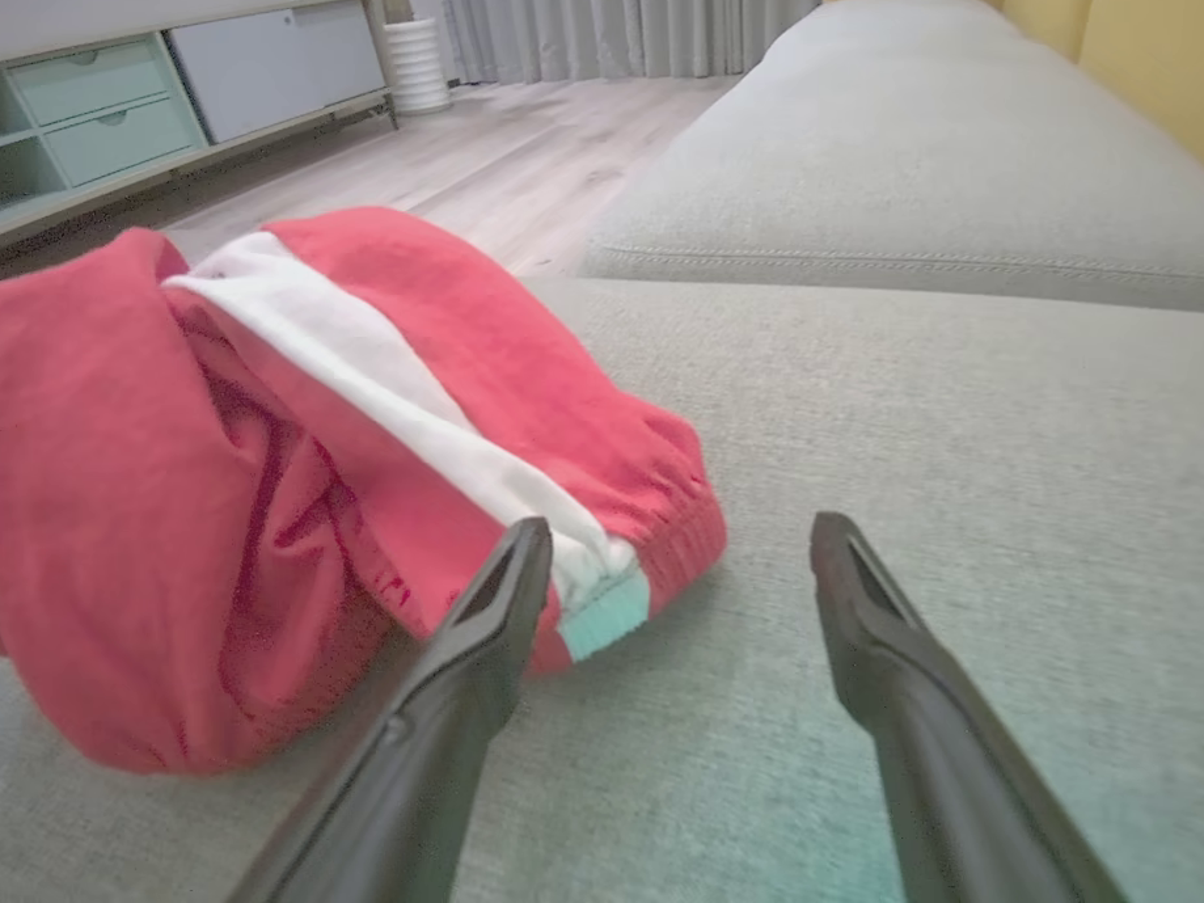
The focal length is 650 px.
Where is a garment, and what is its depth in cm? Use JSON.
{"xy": [224, 484], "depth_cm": 12.4}
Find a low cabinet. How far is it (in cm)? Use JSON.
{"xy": [92, 104], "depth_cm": 162.7}
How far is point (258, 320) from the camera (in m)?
0.13
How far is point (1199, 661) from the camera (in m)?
0.15
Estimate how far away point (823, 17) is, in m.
1.66
